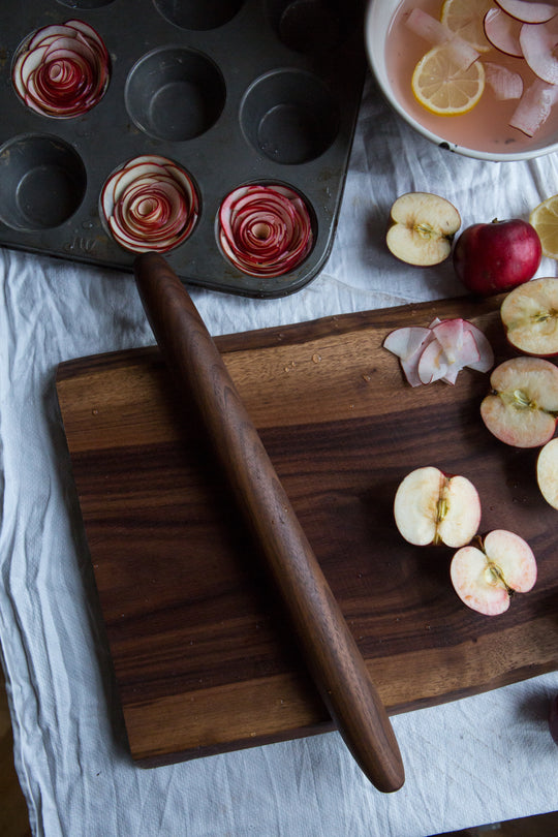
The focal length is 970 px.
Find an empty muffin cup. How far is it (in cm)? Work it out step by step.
Position in the image: (175, 93)
Edges: (124, 96), (224, 91)
Apparent span = sqrt((224 - 124)^2 + (96 - 91)^2) = 100 px
True span ≈ 7.5 cm
Depth = focal length * true span / apparent span = 970 * 7.5 / 100 = 72.8 cm
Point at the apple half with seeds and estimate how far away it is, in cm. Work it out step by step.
Position in the image: (493, 571)
Edges: (459, 596), (528, 546)
Apparent span = sqrt((528 - 459)^2 + (596 - 546)^2) = 85 px
True span ≈ 5.7 cm
Depth = focal length * true span / apparent span = 970 * 5.7 / 85 = 65.0 cm
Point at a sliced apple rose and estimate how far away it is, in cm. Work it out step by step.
Position in the image: (150, 205)
Edges: (130, 160), (169, 249)
Apparent span = sqrt((169 - 130)^2 + (249 - 160)^2) = 97 px
True span ≈ 7.0 cm
Depth = focal length * true span / apparent span = 970 * 7.0 / 97 = 70.0 cm
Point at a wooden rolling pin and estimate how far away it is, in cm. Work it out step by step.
Position in the image: (271, 526)
Edges: (147, 253), (395, 786)
Apparent span = sqrt((395 - 147)^2 + (786 - 253)^2) = 588 px
True span ≈ 37.6 cm
Depth = focal length * true span / apparent span = 970 * 37.6 / 588 = 62.0 cm
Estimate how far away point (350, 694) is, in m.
0.60
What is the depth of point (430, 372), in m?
0.67
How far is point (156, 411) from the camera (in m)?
0.67
